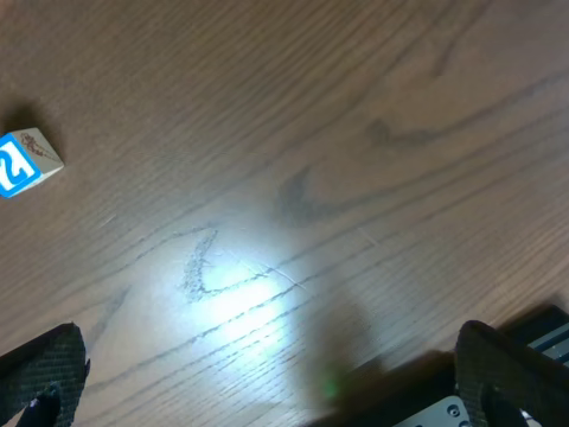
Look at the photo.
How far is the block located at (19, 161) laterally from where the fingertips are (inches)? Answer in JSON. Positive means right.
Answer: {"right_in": -5.7}
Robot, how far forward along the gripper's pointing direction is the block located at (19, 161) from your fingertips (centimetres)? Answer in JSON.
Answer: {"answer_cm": 14.3}
